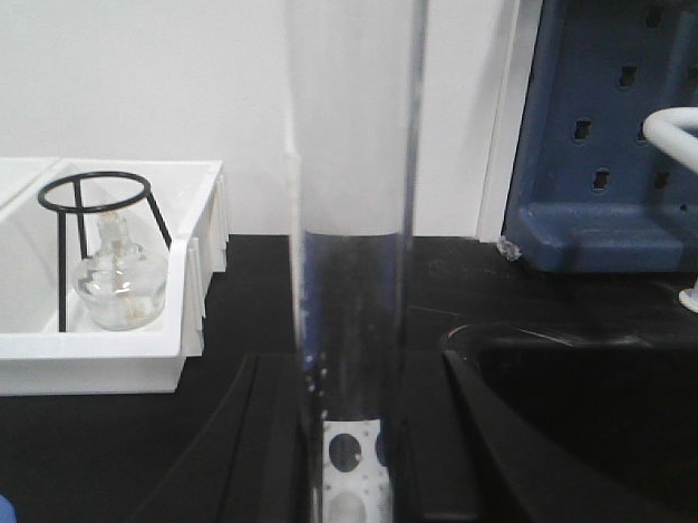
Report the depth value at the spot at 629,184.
That's 24.0 in.
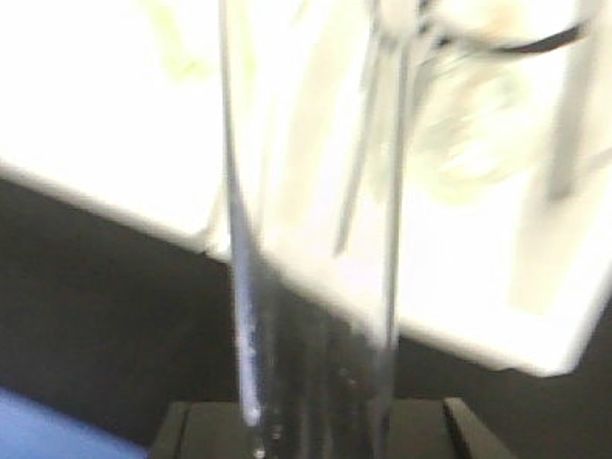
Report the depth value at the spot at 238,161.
That's 16.7 in.
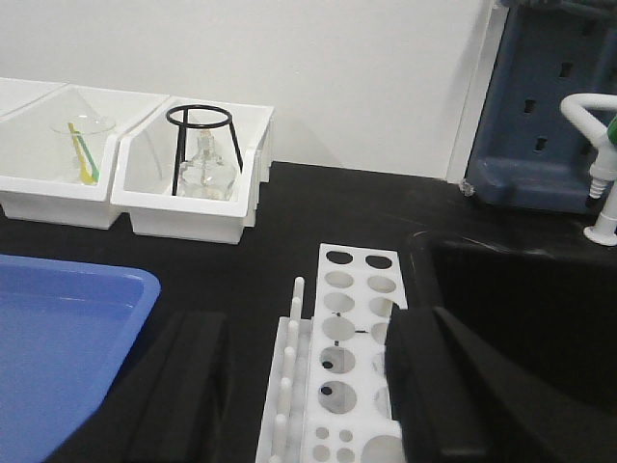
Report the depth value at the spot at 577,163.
That's 29.0 in.
